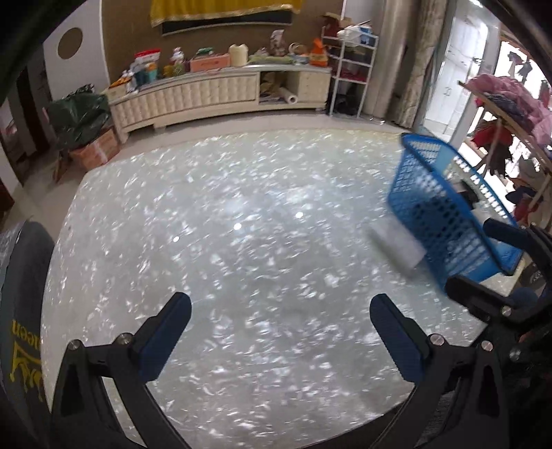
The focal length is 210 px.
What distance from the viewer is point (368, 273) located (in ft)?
0.86

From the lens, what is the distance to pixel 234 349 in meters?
0.20

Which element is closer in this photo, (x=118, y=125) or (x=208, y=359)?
(x=208, y=359)

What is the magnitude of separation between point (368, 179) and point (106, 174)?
0.57 metres

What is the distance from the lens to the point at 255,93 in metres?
1.28

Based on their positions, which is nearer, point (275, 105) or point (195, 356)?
point (195, 356)

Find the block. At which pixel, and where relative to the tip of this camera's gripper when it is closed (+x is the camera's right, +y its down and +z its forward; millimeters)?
(396, 246), offset (168, -15, 137)

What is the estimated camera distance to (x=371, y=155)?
1.431 ft

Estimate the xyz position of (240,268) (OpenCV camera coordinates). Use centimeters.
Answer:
(-4.7, 4.5, 25.5)

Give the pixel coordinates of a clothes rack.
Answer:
[522,132]

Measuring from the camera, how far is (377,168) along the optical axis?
0.41 m

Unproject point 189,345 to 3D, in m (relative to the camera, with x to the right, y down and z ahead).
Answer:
(-0.098, 0.124, 0.193)

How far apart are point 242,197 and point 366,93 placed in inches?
71.79

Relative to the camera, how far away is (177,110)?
117.3cm

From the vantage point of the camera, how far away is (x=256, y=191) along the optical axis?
0.34 meters

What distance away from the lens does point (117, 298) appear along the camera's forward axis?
0.21 m

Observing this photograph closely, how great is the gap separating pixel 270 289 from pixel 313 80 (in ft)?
5.36

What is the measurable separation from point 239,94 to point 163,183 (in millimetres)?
1273

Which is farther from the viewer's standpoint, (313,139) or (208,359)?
(313,139)
